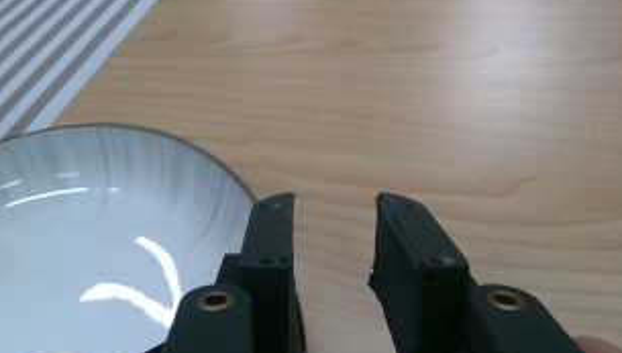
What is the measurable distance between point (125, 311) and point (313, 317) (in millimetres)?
74

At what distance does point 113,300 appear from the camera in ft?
0.56

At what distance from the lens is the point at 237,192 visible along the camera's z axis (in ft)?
0.54

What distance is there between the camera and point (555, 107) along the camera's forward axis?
22.6cm

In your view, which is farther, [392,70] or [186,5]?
[186,5]

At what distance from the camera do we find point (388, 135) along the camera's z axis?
0.23 metres

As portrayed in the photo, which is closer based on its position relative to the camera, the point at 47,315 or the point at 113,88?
the point at 47,315

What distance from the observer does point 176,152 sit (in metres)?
0.18

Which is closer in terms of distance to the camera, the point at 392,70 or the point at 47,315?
the point at 47,315

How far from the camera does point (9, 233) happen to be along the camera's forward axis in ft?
0.59

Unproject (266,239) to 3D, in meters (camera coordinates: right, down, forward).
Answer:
(-0.008, 0.012, 0.080)

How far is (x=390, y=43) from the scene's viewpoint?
0.906ft

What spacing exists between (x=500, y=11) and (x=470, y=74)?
2.63 inches

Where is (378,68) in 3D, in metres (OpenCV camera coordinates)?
(0.039, -0.062, 0.262)

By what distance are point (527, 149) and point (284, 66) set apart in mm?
144

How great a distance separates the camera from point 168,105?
0.26 m

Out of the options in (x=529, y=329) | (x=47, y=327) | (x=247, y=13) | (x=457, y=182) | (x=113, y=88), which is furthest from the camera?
(x=247, y=13)

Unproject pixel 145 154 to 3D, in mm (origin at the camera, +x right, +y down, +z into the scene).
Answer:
(-67, -9, 180)

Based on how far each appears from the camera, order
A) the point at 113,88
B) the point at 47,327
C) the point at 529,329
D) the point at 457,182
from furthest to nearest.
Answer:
the point at 113,88 → the point at 457,182 → the point at 47,327 → the point at 529,329

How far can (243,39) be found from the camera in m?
0.30

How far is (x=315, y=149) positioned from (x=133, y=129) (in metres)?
0.09

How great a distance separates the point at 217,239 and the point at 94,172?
2.41 inches

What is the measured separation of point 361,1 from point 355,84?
0.293ft
